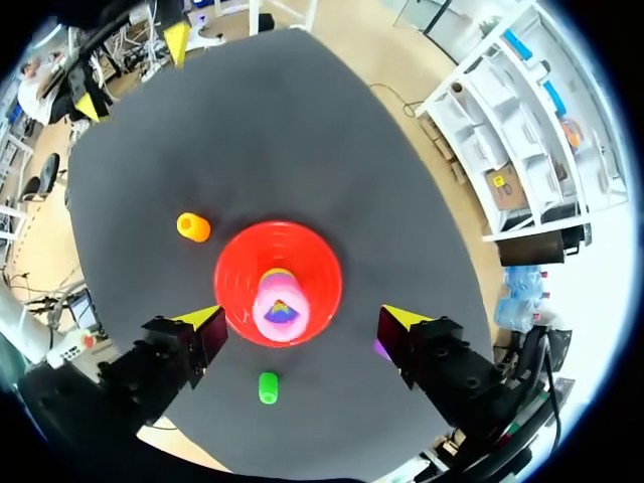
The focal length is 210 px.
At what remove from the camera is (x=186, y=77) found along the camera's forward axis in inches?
11.57

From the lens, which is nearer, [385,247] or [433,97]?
[385,247]

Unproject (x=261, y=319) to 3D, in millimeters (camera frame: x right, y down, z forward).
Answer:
(-29, 51, 119)

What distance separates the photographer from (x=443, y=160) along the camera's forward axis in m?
1.248

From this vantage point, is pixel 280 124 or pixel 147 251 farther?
pixel 280 124

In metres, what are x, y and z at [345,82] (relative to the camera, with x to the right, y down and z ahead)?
(0.073, -0.311, 0.347)

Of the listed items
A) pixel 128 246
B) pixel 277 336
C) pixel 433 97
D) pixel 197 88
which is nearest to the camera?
pixel 277 336

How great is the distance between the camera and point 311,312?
0.265 metres

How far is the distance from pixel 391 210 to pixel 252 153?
0.780 feet

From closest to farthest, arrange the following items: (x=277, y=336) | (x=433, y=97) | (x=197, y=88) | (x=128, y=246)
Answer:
(x=277, y=336)
(x=128, y=246)
(x=197, y=88)
(x=433, y=97)

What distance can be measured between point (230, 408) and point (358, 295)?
0.286 meters

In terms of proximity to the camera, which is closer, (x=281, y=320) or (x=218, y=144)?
(x=281, y=320)

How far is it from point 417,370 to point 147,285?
34.7 cm

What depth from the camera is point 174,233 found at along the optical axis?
0.268 metres

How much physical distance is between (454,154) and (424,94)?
0.640 meters

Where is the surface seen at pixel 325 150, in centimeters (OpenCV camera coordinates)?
(2.5, -13.4, 31.9)

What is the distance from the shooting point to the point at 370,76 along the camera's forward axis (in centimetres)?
126.2

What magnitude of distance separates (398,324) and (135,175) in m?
0.408

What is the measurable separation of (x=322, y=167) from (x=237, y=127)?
0.154 meters

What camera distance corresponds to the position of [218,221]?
28.1 centimetres

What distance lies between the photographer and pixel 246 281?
0.843 feet

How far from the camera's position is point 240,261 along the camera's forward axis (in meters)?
0.260

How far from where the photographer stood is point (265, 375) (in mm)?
257
